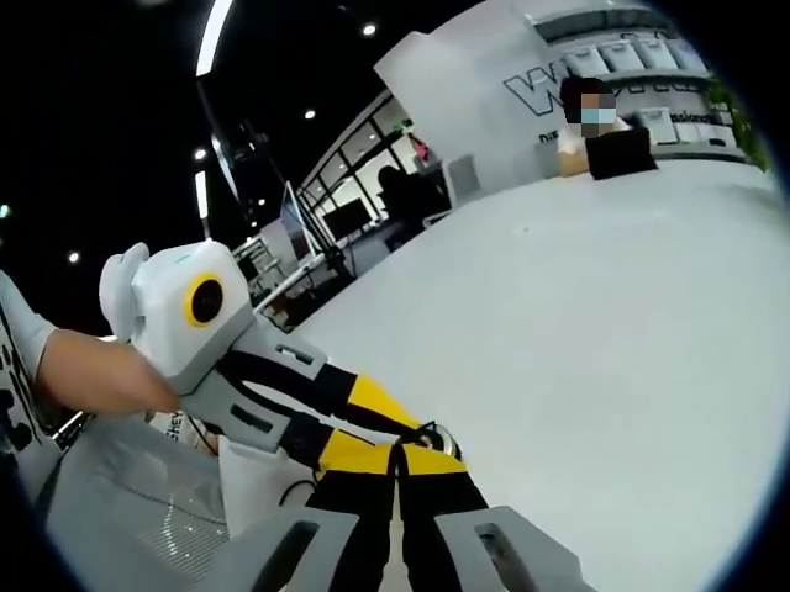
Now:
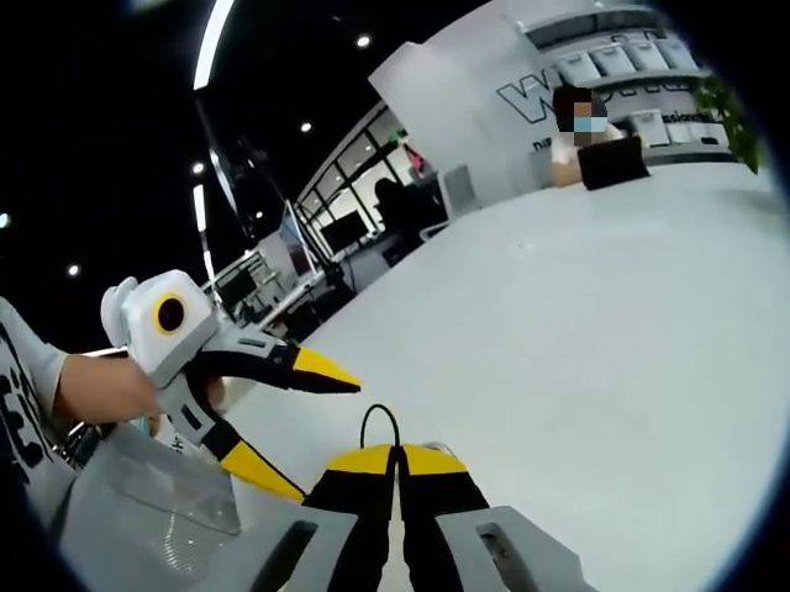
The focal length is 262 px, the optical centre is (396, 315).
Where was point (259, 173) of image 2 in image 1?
[260, 154]
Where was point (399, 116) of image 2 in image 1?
[404, 105]
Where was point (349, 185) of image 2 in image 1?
[353, 173]
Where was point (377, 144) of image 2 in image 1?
[381, 133]
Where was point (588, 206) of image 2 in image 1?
[594, 195]
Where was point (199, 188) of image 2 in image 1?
[201, 174]
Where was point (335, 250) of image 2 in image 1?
[337, 237]
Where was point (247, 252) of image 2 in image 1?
[249, 239]
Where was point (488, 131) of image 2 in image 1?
[494, 121]
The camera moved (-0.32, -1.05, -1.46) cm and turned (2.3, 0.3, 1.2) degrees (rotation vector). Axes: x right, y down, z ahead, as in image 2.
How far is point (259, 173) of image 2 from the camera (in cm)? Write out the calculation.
Match in image 1: (260, 154)
Lens distortion: too large to triangulate
Depth by eye: about 69.0 cm
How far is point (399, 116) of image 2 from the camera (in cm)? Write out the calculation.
Match in image 1: (404, 105)
Lens distortion: too large to triangulate
Depth by eye: about 206.2 cm
